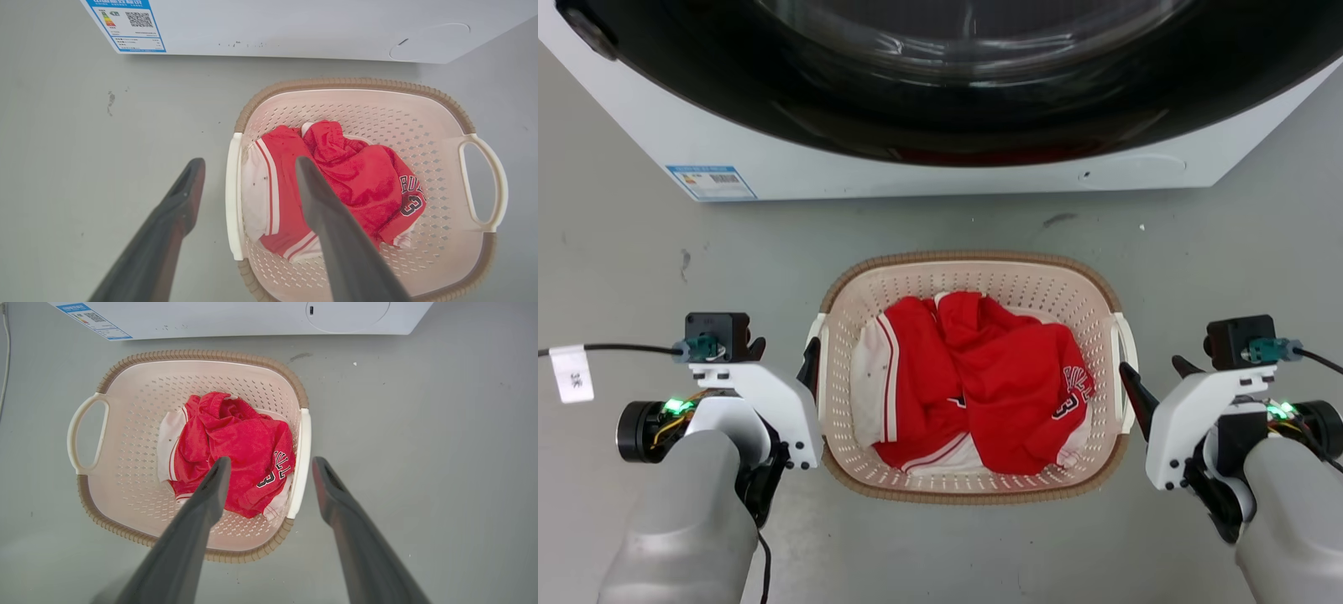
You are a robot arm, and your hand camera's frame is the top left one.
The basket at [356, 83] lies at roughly 274 mm from the camera.
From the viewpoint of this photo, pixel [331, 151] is 341 mm away.
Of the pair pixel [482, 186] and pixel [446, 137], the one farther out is pixel [482, 186].
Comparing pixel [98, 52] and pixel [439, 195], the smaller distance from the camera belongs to pixel [439, 195].
